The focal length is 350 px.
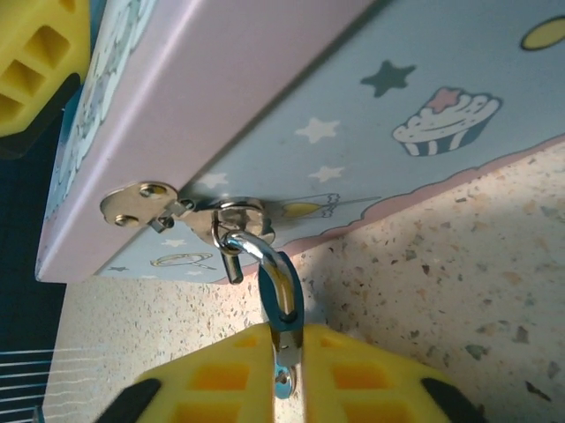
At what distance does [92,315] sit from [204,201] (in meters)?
0.37

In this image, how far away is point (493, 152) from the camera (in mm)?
70

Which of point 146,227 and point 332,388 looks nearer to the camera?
point 332,388

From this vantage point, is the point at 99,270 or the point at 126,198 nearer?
the point at 126,198

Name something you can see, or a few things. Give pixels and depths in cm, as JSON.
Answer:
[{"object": "padlock", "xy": [290, 310], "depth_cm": 8.6}, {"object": "tin", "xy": [441, 176], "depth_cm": 7.9}]

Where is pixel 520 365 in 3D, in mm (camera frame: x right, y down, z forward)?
(47, 30, 68)

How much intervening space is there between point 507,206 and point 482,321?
0.085 ft

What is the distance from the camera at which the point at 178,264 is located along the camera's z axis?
4.80 inches

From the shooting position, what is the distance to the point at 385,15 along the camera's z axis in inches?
1.52

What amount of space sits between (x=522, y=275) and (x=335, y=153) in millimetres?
47

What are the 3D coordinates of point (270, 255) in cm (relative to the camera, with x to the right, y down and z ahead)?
(-0.3, 0.9, 8.2)

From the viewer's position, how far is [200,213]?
0.254 ft

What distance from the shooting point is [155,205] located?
0.234 feet

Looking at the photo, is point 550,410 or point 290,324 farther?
point 290,324

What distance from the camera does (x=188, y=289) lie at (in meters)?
0.19

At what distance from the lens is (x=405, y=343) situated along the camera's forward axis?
0.289ft

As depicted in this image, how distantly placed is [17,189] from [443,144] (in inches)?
27.92

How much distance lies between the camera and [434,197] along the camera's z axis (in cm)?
8.9
